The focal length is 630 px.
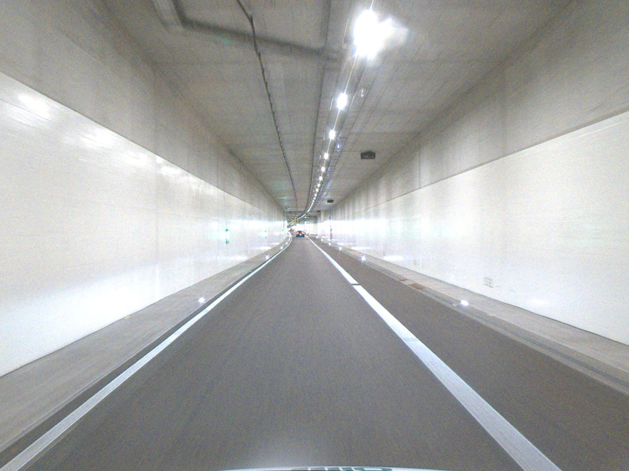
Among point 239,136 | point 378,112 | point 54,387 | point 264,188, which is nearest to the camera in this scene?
point 54,387

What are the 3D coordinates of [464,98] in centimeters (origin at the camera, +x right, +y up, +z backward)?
(403, 351, -1711)

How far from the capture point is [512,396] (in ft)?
20.0

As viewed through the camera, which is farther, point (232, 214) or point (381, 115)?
point (232, 214)

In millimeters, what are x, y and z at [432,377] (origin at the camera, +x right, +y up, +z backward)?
(1274, -1467, -6886)

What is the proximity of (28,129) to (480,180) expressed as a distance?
36.7ft

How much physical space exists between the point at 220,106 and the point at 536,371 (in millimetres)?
13115

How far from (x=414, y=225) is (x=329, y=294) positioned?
9638 mm

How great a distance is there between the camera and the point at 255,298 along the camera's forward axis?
1493cm

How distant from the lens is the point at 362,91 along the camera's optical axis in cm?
1565

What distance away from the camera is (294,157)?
3076 cm

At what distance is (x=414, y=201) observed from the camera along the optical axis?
2506cm

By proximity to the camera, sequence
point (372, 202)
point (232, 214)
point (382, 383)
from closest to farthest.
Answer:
1. point (382, 383)
2. point (232, 214)
3. point (372, 202)

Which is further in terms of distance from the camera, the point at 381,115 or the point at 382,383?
the point at 381,115

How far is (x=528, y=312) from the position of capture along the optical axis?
480 inches

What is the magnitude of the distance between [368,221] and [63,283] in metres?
36.2

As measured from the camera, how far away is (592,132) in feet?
31.7

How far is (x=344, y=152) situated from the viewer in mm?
28625

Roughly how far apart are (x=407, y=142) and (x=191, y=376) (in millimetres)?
20433

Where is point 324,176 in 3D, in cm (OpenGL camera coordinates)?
(61, 362, -4045)

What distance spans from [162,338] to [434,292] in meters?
9.20

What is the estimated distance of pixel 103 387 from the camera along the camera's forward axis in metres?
6.08

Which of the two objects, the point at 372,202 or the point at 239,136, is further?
the point at 372,202
